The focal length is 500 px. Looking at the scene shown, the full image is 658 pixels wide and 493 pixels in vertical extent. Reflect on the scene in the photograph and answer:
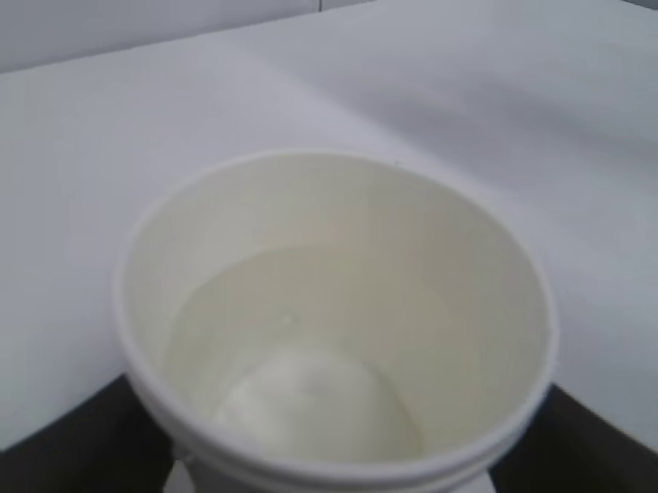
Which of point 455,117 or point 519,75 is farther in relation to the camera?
point 519,75

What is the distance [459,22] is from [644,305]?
1.238 ft

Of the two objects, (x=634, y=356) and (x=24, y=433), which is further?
(x=634, y=356)

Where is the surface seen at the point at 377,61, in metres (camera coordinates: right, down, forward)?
(0.038, -0.132, 0.397)

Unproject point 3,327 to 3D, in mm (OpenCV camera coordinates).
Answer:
(-106, 32, 166)

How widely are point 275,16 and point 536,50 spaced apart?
0.235 metres

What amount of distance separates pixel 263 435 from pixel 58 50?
1.005ft

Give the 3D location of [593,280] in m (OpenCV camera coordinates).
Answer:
(0.111, 0.022, 0.214)

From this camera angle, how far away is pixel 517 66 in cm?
42.0

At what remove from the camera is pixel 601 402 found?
16.7cm

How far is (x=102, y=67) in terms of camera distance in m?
0.334

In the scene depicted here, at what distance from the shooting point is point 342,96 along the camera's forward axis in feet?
1.110

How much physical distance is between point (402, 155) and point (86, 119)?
0.572ft

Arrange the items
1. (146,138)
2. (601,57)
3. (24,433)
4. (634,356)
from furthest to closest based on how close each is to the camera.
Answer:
(601,57) → (146,138) → (634,356) → (24,433)

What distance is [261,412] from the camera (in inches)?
5.56

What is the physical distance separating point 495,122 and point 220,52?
7.97 inches

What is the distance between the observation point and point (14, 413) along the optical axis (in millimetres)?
143

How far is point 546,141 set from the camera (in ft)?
1.036

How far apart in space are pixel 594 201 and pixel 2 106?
32.2 cm

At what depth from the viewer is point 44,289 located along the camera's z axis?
7.10 inches

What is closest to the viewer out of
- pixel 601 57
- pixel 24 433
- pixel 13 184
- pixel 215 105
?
pixel 24 433

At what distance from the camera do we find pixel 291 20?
1.486 ft

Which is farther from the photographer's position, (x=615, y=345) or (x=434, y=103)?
(x=434, y=103)
